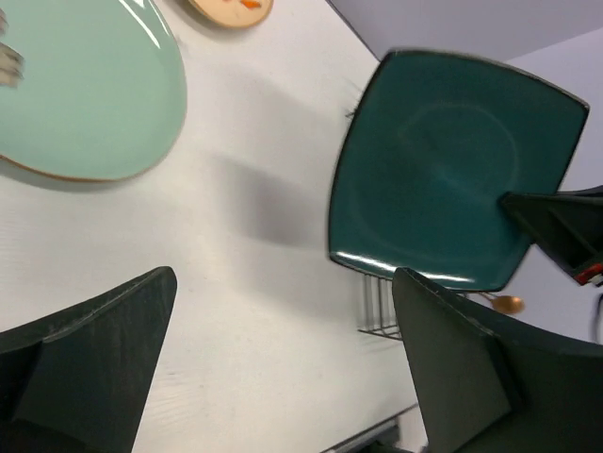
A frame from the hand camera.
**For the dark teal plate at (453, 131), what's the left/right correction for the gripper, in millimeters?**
127 mm right.

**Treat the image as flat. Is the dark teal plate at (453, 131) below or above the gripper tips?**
The dark teal plate at (453, 131) appears above the gripper tips in the image.

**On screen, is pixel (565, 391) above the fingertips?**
No.

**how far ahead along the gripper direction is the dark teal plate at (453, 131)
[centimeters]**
16.2 cm more.

